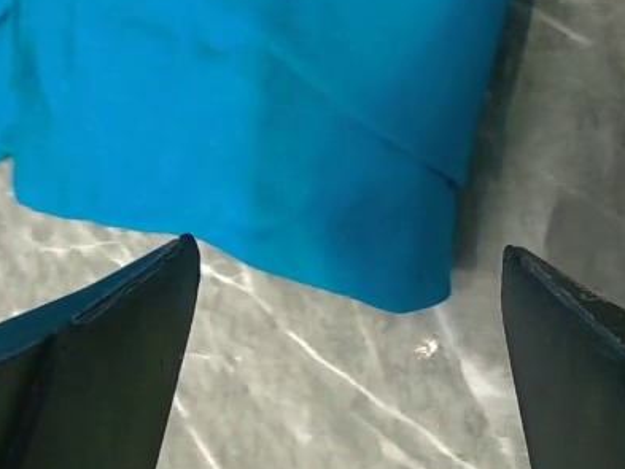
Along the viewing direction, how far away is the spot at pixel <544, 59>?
15.3 centimeters or so.

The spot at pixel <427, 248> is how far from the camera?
Approximately 16.8 centimeters.

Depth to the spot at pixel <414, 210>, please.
I'd estimate 16.7 centimeters.

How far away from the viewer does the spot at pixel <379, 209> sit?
Roughly 17.0 centimeters from the viewpoint.

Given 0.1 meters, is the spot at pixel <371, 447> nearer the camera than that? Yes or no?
No.

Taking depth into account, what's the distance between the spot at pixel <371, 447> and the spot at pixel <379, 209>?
Estimated: 8.8 centimeters.

